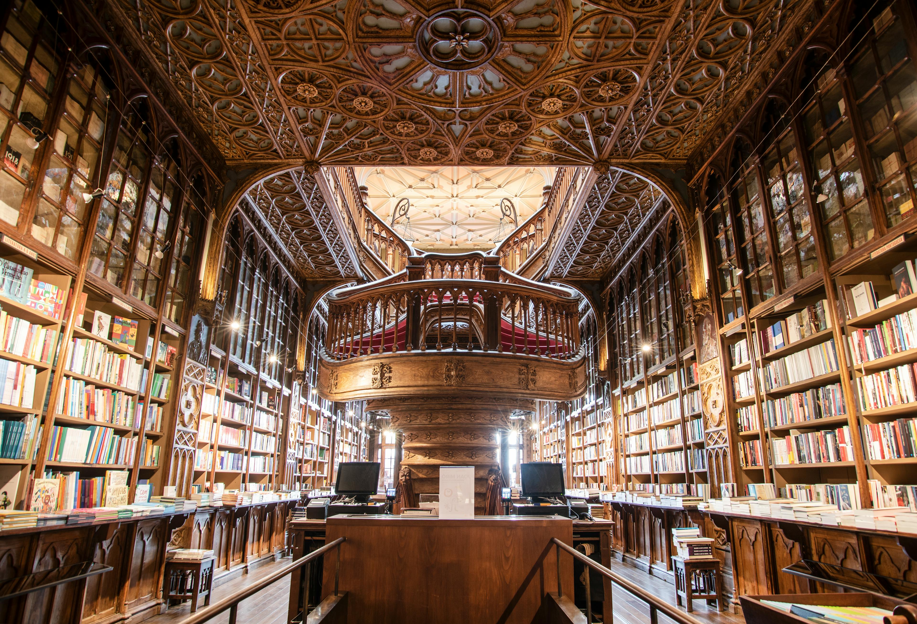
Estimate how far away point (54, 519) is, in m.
3.141
